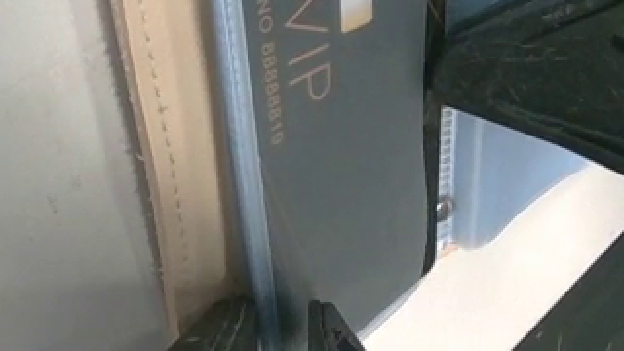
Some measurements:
The gripper tips — how far from the dark VIP card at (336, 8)? No need to be exact.
57mm.
